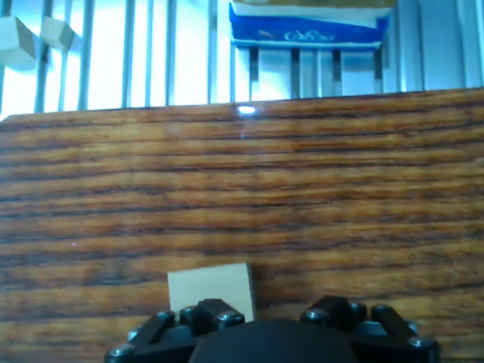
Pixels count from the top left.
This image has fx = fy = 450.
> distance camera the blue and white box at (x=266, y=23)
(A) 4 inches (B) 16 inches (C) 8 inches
(B) 16 inches
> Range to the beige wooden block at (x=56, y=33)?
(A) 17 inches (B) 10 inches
(A) 17 inches
